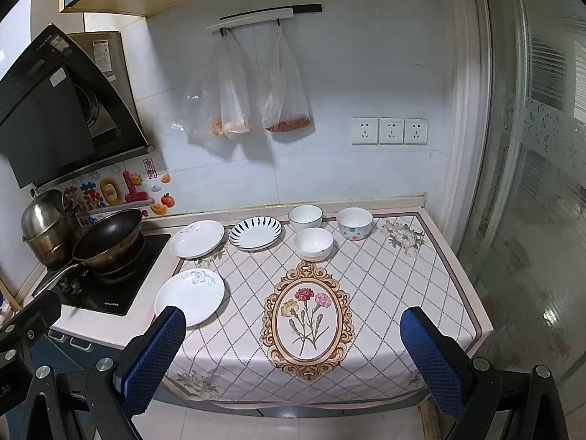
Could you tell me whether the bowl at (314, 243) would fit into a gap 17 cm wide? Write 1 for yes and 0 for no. 1
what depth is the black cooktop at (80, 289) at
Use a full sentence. The black cooktop at (80, 289) is at a depth of 69.9 cm.
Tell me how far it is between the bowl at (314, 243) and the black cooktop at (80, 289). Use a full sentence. The bowl at (314, 243) and the black cooktop at (80, 289) are 87.7 cm apart.
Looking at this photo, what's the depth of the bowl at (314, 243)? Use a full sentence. From where the picture was taken, the bowl at (314, 243) is about 76.3 cm away.
